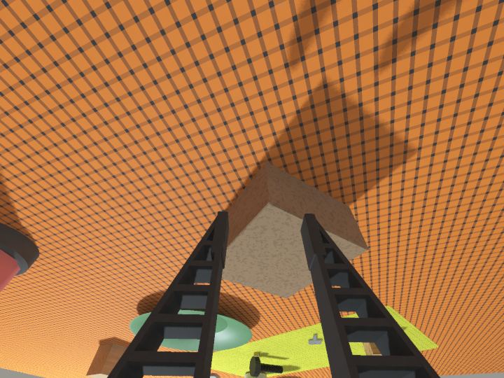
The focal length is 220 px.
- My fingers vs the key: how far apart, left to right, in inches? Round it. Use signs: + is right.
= +5
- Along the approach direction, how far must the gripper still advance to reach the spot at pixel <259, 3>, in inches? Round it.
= 2
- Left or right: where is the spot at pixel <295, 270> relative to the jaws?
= right
